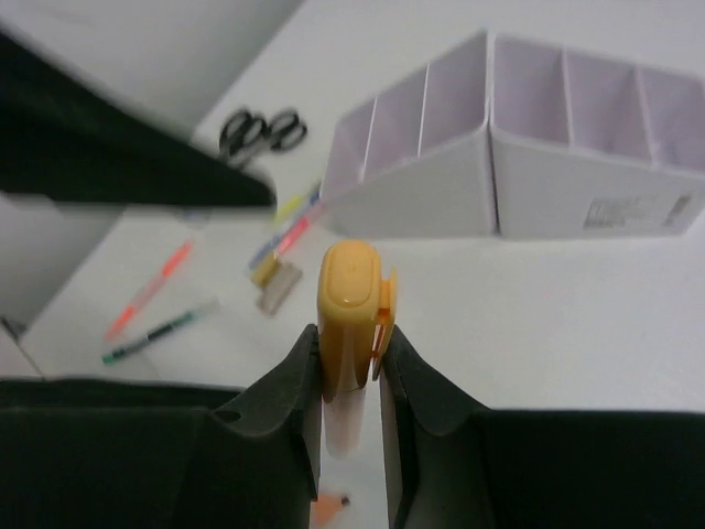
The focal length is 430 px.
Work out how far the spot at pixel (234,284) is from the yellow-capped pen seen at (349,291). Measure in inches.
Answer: About 14.7 inches.
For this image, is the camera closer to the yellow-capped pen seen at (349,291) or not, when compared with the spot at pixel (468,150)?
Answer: Yes.
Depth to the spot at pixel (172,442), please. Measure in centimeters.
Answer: About 3.2 centimeters.
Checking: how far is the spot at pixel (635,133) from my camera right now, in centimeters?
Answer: About 30.2 centimeters.
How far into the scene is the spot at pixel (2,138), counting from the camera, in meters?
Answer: About 0.097 meters.
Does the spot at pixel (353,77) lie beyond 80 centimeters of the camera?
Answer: No.
